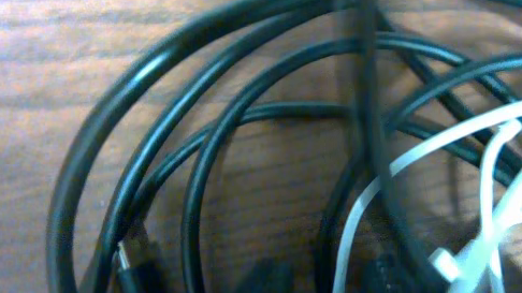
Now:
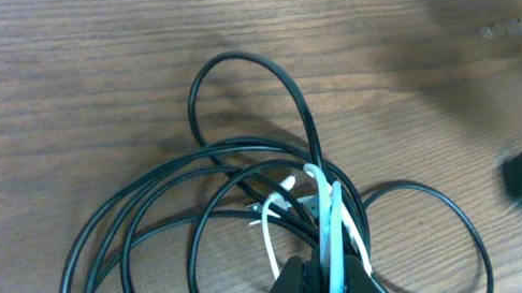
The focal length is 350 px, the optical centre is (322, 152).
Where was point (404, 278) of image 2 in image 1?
out of view
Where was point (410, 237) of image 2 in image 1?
out of view
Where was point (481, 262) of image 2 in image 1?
out of view
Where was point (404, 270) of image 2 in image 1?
out of view
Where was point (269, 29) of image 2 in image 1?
out of view
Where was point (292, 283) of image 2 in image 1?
on the gripper
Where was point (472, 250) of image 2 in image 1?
out of view
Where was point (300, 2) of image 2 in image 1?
out of view
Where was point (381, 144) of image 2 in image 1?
out of view
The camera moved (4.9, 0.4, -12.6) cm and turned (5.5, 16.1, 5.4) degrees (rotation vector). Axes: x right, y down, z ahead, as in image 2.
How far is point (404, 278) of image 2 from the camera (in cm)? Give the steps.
Match in image 1: out of view, so can't triangulate
Estimated depth: about 24.8 cm
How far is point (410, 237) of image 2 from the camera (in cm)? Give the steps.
Match in image 1: out of view, so can't triangulate
Estimated depth: about 25.8 cm
